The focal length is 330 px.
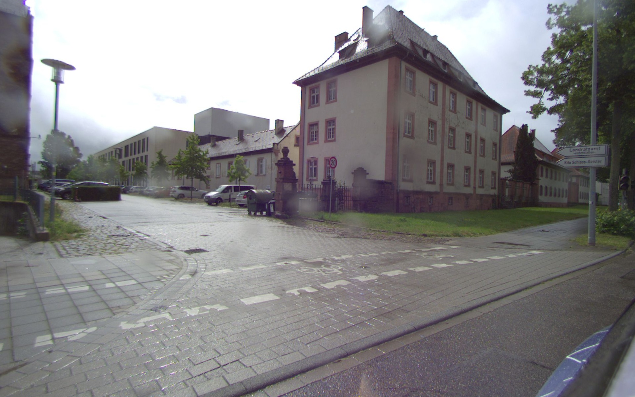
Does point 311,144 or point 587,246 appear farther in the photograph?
point 311,144

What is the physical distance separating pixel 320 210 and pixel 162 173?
119 ft

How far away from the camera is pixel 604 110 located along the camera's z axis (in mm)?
23812

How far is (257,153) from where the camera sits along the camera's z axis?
3734cm

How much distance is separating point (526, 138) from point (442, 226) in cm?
4514

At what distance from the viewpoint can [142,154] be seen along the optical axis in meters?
74.0

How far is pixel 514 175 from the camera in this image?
50618mm

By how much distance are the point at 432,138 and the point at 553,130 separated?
12.9 m

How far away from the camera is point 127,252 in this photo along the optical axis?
24.5 ft

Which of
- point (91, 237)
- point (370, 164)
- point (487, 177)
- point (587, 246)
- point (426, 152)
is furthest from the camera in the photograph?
point (487, 177)

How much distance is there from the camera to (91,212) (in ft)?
58.3

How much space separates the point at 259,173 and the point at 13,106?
81.9 feet

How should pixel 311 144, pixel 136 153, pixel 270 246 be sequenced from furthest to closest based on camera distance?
pixel 136 153
pixel 311 144
pixel 270 246

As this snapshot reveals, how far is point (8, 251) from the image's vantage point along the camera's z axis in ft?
23.7

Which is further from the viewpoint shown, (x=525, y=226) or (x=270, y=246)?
(x=525, y=226)

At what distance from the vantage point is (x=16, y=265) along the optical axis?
5887mm

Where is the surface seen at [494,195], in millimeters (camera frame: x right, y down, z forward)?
(20837, 69, 37794)

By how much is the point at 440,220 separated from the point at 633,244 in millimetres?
6931

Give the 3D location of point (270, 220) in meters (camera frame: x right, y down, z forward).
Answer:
(-2.09, 1.22, 15.98)

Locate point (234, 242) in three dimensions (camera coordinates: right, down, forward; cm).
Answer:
(-219, 127, 909)

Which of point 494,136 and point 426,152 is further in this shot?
point 494,136

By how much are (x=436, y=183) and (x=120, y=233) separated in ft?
81.8

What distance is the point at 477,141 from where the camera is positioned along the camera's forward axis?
34417mm
